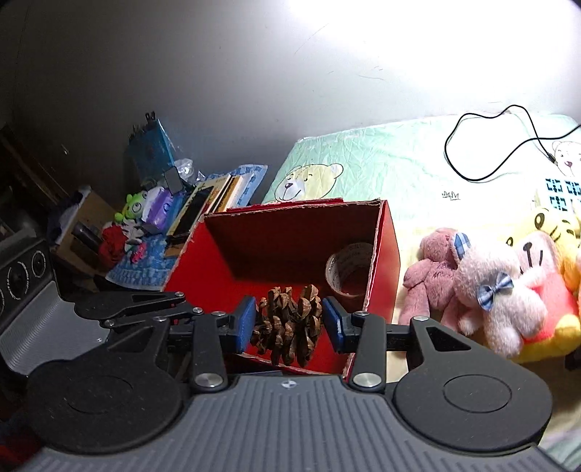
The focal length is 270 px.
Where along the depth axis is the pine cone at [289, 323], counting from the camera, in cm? ~13.5 cm
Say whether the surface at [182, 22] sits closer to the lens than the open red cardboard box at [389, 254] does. No
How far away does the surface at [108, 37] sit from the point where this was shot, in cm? ~56.0 cm
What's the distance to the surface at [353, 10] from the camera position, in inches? ~15.7 in
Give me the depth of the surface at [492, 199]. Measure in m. ~0.347 m
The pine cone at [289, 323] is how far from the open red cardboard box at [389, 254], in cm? ~18.6 cm
